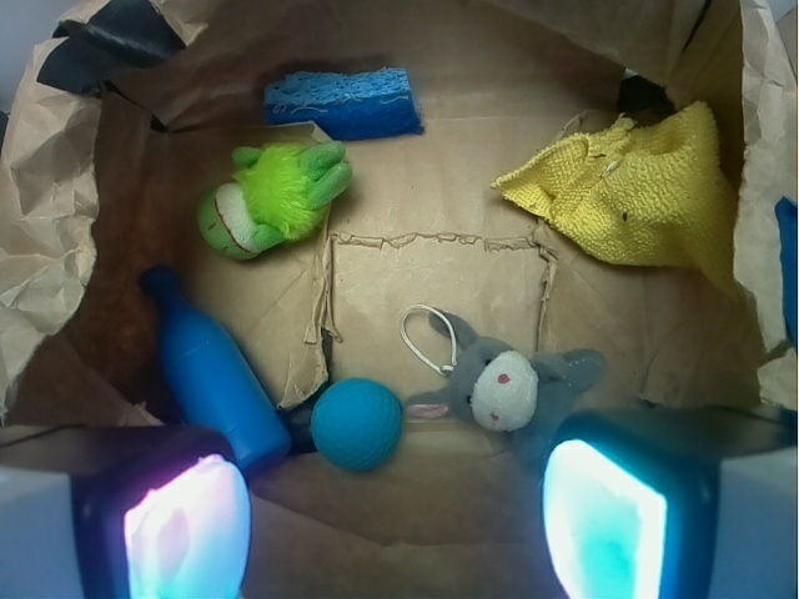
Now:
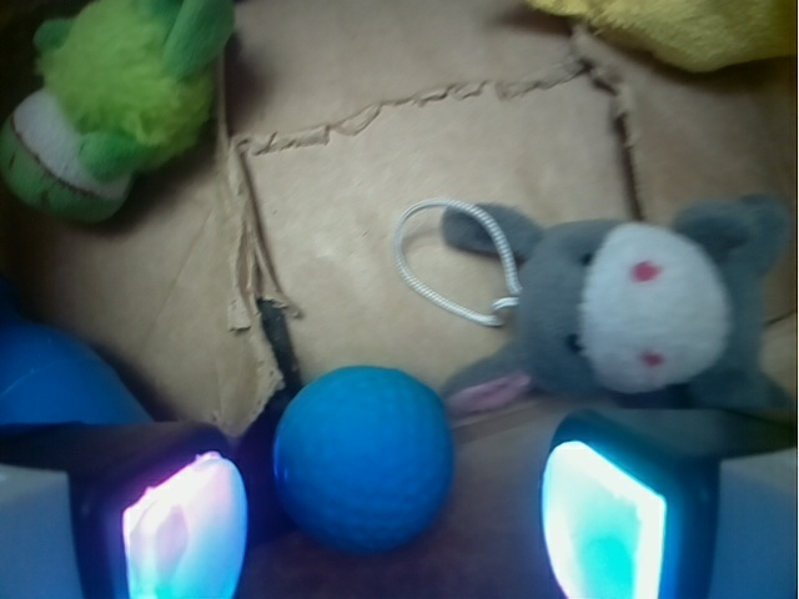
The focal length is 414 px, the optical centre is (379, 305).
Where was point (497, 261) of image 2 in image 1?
[451, 344]
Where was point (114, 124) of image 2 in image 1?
[275, 225]
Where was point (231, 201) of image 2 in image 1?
[320, 270]
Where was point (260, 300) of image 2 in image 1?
[323, 329]
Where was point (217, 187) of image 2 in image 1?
[314, 258]
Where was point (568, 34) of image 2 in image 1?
[536, 220]
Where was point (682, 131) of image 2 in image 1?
[584, 294]
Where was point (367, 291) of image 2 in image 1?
[381, 337]
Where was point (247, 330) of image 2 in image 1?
[313, 344]
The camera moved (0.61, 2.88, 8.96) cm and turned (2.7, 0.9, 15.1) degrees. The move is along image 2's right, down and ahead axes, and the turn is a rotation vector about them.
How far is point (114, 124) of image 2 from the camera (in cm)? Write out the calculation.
In image 1: (275, 225)
Lens distortion: too large to triangulate
Depth by eye: about 9.1 cm
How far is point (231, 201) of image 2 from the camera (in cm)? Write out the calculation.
In image 1: (320, 270)
Lens distortion: small
Corrected for the turn = (320, 270) rotated by (-2.7, -0.9, -15.1) degrees = (309, 307)
Parallax in y = 307 - 201 = 106 px
Pixels from centre = 307 - 305 = 2 px
Depth = (focal length * move down - pixels from centre * move ahead) / parallax = (414 * 2.88 - 2 * 8.96) / 106 = (1192.32 - 17.92) / 106 = 1174.4 / 106 = 11.1 cm
